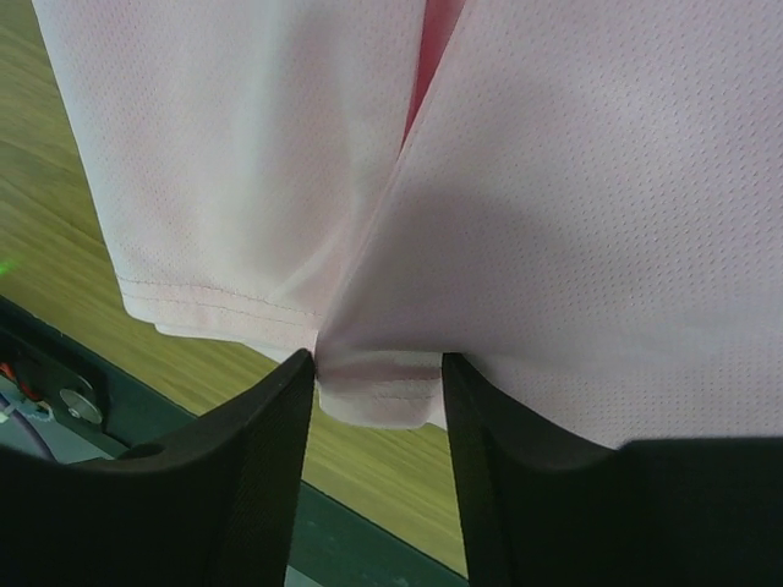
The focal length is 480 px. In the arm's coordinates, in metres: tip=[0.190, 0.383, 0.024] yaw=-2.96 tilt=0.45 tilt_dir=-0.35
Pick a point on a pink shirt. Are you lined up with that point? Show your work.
Pink shirt: pixel (589, 219)
Spot straight below the gripper: (375, 359)
Error right in the image ≈ 0.050 m
Error up in the image ≈ 0.059 m
Image right, in the arm's axes = (cos(yaw), sin(yaw)) = (cos(-2.96), sin(-2.96)) = (-0.984, -0.181)
Image up, in the arm's axes = (-sin(yaw), cos(yaw)) = (0.181, -0.984)
Move = error right × image right + error up × image up = 0.050 × (-0.984, -0.181) + 0.059 × (0.181, -0.984) = (-0.039, -0.067) m
Goal = tip + move = (0.190, 0.383) + (-0.039, -0.067) = (0.151, 0.316) m
Distance to move = √((-0.039)² + (-0.067)²) = 0.078 m
Lined up (within 0.02 m)? 0.078 ≥ 0.02, so no
